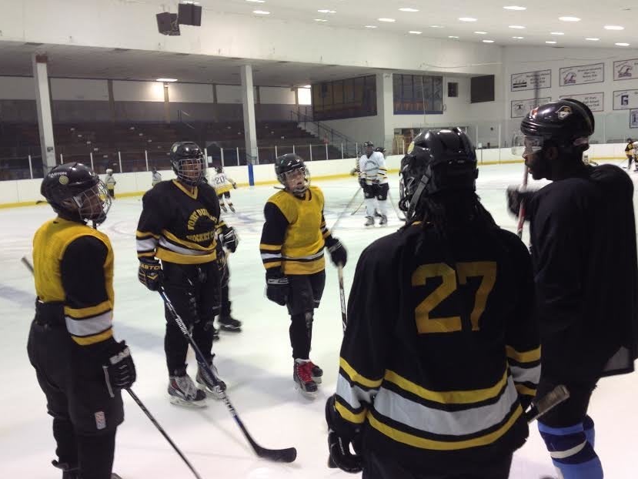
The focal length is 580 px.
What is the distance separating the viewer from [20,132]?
22506 millimetres

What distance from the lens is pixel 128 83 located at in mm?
25895

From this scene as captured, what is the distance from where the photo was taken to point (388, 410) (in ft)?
4.04

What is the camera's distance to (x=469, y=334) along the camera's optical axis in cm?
117

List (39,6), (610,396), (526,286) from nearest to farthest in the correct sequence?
(526,286), (610,396), (39,6)

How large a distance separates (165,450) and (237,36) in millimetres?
18068

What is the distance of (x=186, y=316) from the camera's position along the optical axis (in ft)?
9.97

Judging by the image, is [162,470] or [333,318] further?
[333,318]

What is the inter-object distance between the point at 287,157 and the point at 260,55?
17511 millimetres

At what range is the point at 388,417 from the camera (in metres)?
1.23

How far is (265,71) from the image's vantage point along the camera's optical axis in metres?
24.1

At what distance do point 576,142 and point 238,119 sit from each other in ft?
93.3

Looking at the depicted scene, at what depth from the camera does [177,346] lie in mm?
3122

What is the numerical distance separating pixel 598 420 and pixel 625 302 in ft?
4.34

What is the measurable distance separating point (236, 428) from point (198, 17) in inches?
485

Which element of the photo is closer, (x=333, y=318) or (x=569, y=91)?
(x=333, y=318)

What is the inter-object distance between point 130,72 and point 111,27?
7.08 metres

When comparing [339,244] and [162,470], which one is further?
[339,244]

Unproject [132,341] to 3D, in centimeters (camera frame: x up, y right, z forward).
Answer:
(-74, -135, 423)

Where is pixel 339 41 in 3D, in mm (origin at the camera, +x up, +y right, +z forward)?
(7376, 774, 21620)

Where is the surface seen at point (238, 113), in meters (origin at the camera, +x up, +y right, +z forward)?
(6.36, -4.09, 29.43)

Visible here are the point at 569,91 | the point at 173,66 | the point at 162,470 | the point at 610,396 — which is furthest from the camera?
the point at 569,91

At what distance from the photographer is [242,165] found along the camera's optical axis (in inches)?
794
